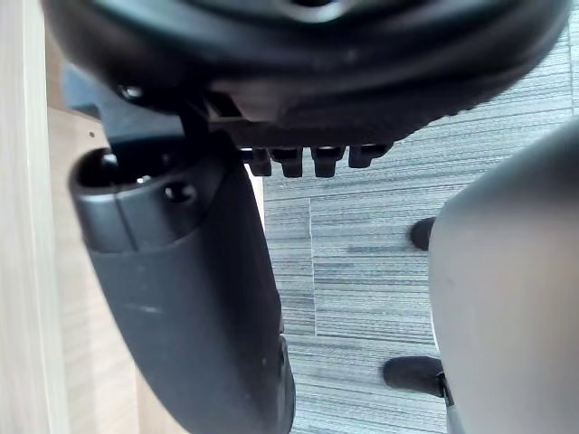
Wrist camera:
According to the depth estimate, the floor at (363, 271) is 23.5 inches from the camera.
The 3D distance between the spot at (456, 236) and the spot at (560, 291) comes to 1.7 inches.
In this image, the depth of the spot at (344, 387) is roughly 24.1 inches.
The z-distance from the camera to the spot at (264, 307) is 2.5 inches.
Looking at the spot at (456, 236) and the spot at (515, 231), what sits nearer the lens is the spot at (515, 231).
